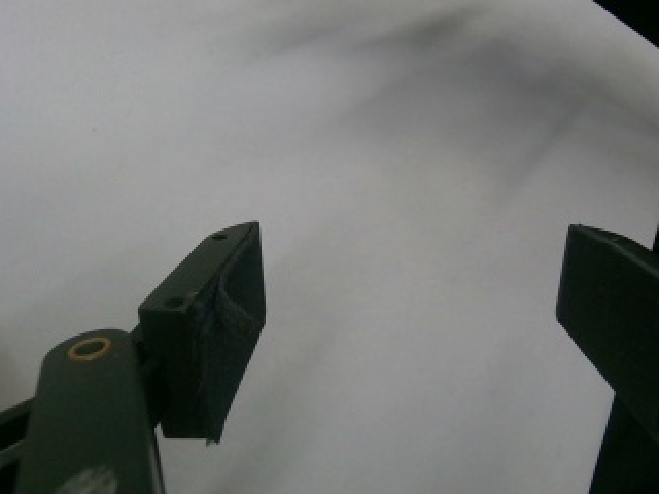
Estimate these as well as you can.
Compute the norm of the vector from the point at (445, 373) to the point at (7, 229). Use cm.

They're about 16.6 cm apart.

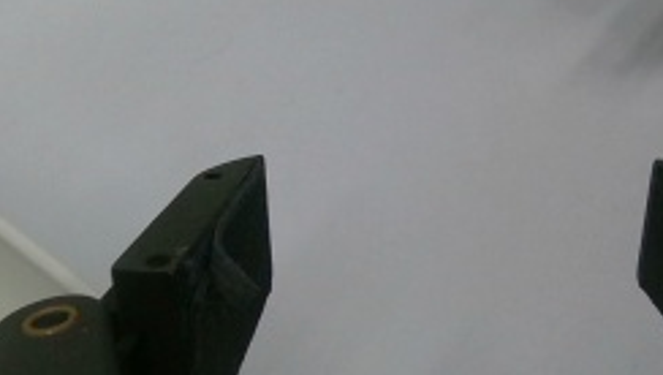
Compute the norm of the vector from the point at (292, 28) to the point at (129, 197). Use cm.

They're about 13.4 cm apart.

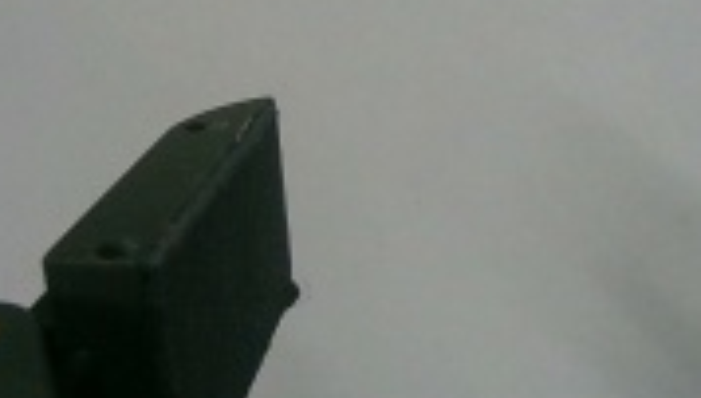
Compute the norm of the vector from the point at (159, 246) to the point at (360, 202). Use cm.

They're about 11.9 cm apart.

